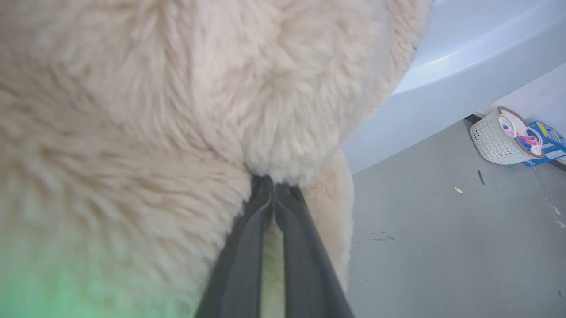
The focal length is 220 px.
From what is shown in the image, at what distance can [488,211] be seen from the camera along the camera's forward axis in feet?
2.614

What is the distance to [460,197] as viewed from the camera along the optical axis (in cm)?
75.9

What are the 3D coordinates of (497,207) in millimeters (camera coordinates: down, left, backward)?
(223, -888, -834)

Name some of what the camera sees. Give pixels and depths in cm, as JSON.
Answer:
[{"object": "small white basket", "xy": [500, 137], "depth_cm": 87.8}]

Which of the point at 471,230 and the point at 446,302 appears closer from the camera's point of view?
the point at 446,302

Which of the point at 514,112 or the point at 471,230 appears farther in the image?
the point at 514,112

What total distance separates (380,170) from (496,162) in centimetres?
77.8

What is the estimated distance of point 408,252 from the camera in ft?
1.835

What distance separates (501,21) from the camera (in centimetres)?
17.3

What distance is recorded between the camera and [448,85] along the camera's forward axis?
219 millimetres

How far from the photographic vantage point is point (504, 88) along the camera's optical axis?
21.5cm

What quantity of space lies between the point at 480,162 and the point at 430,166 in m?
0.401

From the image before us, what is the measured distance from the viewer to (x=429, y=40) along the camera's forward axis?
199 millimetres

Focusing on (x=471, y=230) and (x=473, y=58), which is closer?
(x=473, y=58)

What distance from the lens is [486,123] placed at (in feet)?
3.095

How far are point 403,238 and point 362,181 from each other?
0.186 meters

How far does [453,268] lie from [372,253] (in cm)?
30.5

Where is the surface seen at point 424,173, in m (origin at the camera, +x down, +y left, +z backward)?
(0.070, -0.496, -0.728)
